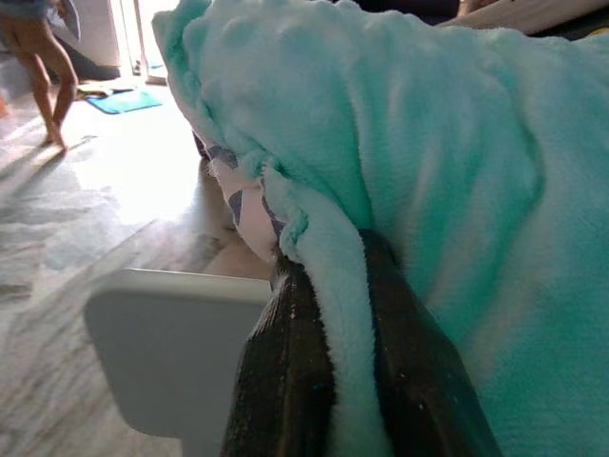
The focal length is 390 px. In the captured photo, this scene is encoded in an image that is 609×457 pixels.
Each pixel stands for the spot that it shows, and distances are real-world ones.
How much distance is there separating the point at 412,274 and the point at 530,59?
7.7 centimetres

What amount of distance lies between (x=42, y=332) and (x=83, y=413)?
0.278 metres

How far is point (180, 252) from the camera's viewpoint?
1304mm

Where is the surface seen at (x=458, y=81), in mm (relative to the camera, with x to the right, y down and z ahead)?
(40, -40, 101)

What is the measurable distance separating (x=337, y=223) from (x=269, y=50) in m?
0.054

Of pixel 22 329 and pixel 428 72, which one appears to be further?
pixel 22 329

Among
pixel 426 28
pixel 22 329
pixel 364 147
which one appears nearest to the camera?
pixel 364 147

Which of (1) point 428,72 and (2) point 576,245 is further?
(1) point 428,72

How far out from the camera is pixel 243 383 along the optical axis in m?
0.061

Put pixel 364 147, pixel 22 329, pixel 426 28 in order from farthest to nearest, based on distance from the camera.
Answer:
1. pixel 22 329
2. pixel 426 28
3. pixel 364 147

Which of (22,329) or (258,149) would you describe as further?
(22,329)

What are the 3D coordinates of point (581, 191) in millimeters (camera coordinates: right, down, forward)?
(59, -9, 83)

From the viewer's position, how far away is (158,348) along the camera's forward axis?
0.282 meters

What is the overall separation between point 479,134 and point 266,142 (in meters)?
0.052

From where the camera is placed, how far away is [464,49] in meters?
0.112

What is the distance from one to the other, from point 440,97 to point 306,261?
0.058m

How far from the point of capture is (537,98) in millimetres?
99

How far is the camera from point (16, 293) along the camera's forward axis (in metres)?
1.095

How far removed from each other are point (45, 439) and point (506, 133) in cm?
106.1

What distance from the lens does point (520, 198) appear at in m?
0.088

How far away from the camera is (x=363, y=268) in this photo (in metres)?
0.070

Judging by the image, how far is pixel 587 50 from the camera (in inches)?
4.62

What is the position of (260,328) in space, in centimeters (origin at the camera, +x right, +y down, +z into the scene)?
(-0.9, 1.7, 6.9)
